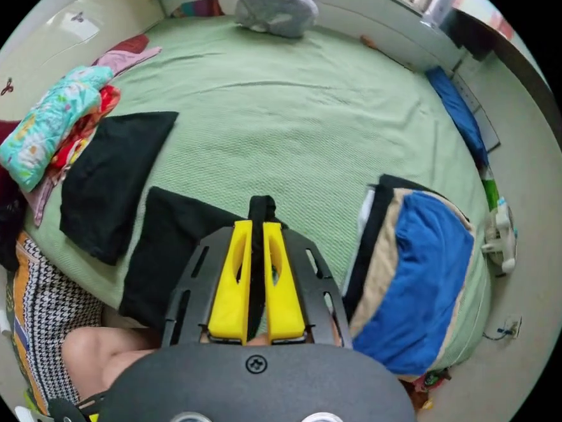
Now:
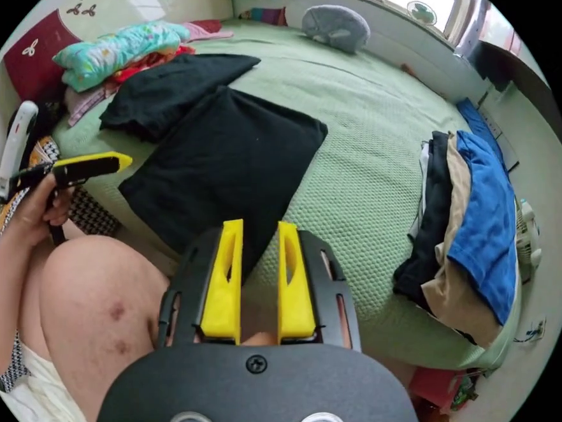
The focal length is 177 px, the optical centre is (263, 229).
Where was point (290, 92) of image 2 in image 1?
[213, 163]
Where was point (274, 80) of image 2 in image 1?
[195, 145]
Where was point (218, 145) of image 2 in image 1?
[160, 268]
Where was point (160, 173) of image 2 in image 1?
[130, 295]
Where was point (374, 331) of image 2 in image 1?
hidden
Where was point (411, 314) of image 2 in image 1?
hidden
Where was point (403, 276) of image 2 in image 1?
hidden
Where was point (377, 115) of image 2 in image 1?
[314, 162]
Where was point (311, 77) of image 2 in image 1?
[238, 120]
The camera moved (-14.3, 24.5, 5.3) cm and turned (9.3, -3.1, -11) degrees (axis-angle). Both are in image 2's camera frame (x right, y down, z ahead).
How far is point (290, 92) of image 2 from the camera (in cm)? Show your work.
Same point in image 1: (213, 163)
Lens distortion: too large to triangulate
Depth by eye ≈ 38.2 cm
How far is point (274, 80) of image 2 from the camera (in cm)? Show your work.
Same point in image 1: (195, 145)
Lens distortion: too large to triangulate
Depth by eye ≈ 40.3 cm
